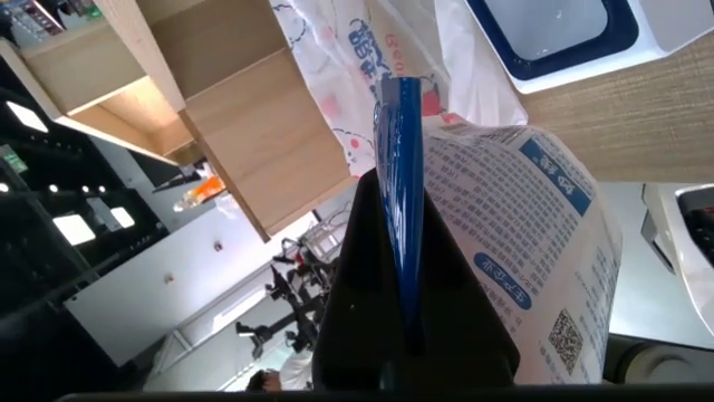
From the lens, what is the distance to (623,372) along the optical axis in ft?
1.653
